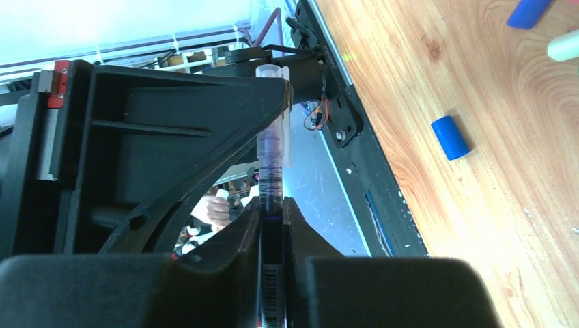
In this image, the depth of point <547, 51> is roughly 6 in.
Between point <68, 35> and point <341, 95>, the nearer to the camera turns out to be point <341, 95>.
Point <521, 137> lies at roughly 7 in from the camera.
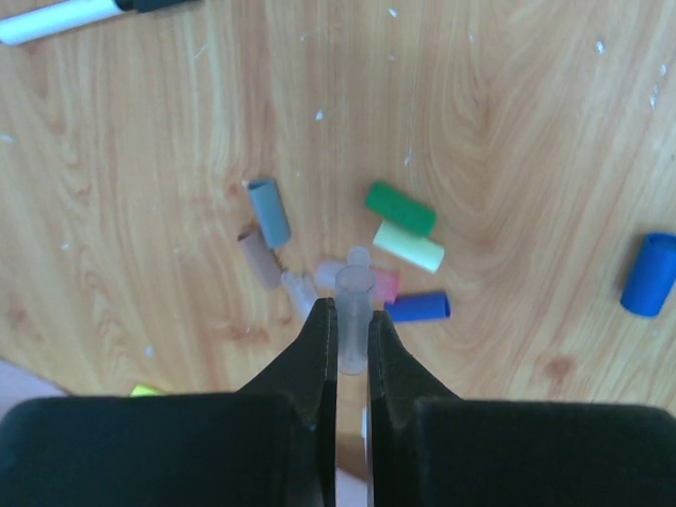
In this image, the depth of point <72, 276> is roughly 11 in.
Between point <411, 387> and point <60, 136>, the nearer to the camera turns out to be point <411, 387>.
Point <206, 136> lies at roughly 8 in from the camera.
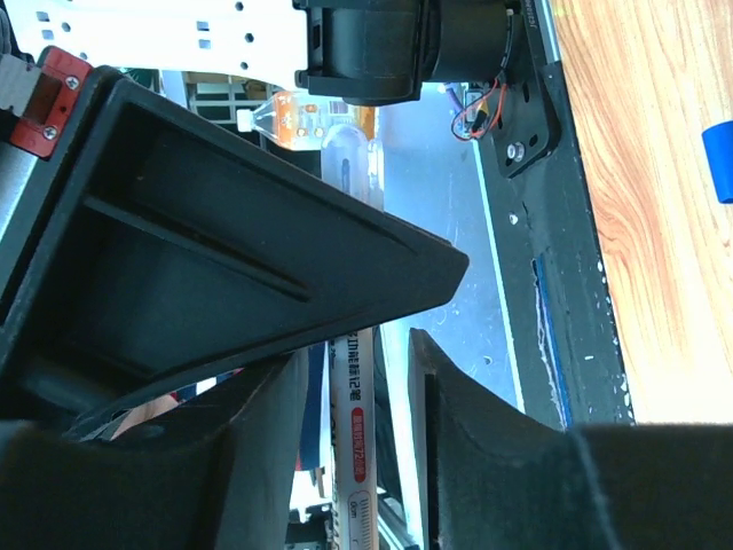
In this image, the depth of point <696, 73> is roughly 8 in.
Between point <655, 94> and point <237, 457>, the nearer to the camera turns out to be point <237, 457>.
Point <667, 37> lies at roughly 9 in from the camera.
